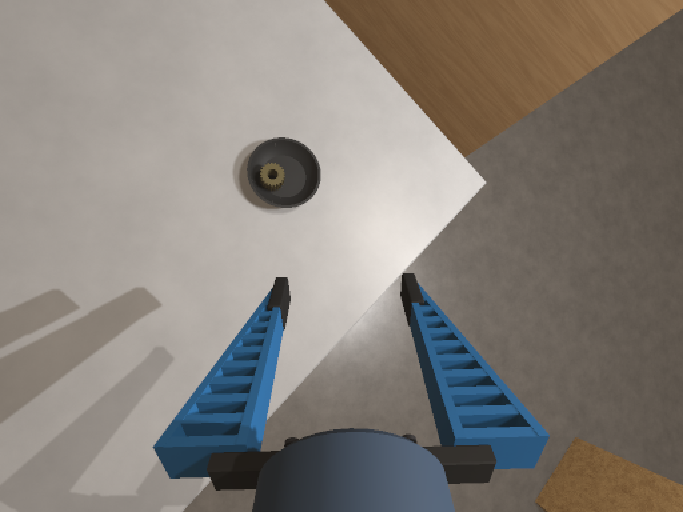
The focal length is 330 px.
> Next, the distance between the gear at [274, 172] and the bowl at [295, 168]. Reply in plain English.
They're about 28mm apart.
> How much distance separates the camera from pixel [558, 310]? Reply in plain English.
About 1290mm from the camera.
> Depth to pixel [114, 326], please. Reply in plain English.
Around 320mm.
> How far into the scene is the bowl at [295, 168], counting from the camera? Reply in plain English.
I'd say 374mm.
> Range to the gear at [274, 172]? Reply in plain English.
Maybe 358mm.
